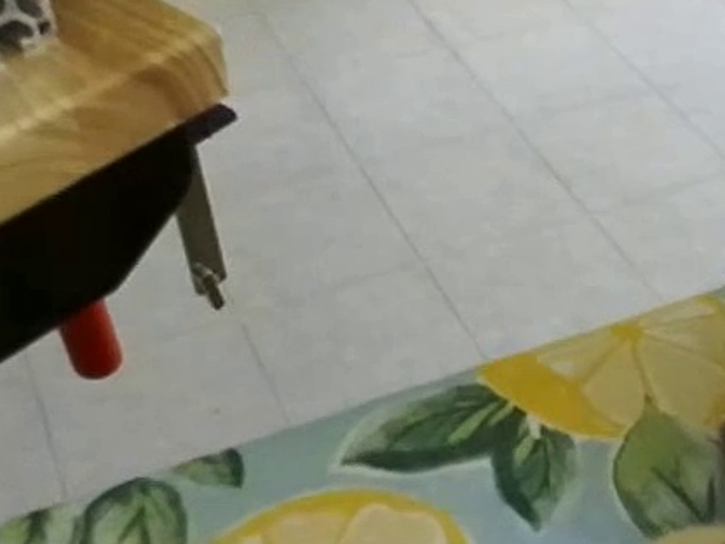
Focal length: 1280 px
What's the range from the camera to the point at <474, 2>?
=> Roughly 205.0 centimetres.
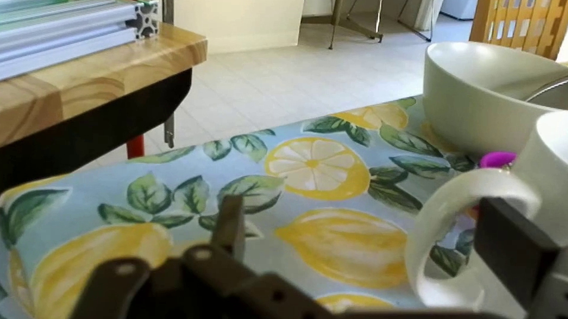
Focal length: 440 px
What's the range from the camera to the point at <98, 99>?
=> Roughly 37.8 centimetres.
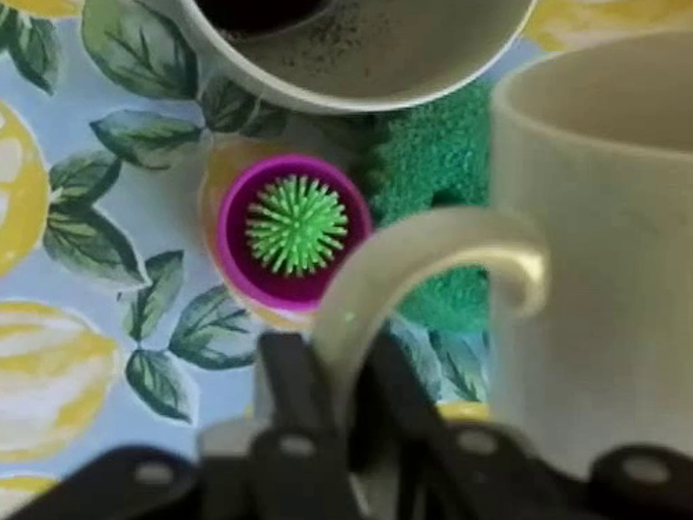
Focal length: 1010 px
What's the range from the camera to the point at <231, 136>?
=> Roughly 41.7 centimetres.
